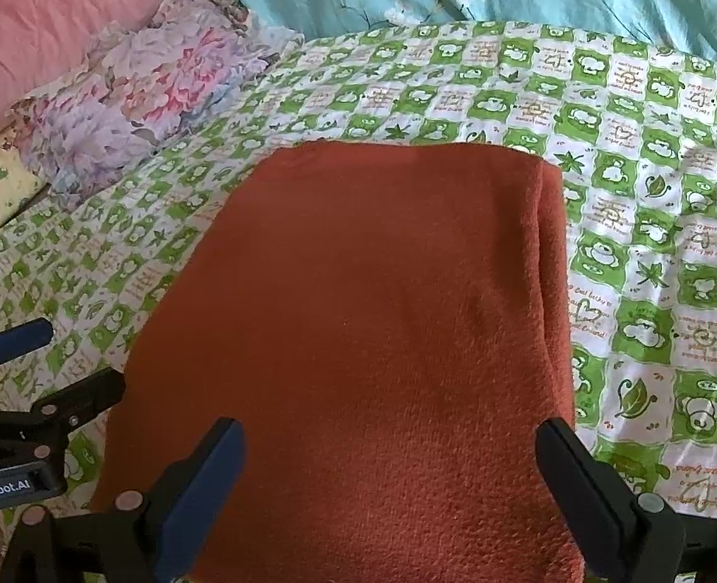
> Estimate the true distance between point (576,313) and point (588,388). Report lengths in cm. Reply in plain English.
approx 4.8cm
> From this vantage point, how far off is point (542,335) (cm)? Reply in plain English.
Looks like 14.5cm.
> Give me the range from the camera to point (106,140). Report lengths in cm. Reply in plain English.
43.8cm or so.
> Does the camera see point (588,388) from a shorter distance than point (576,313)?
Yes.
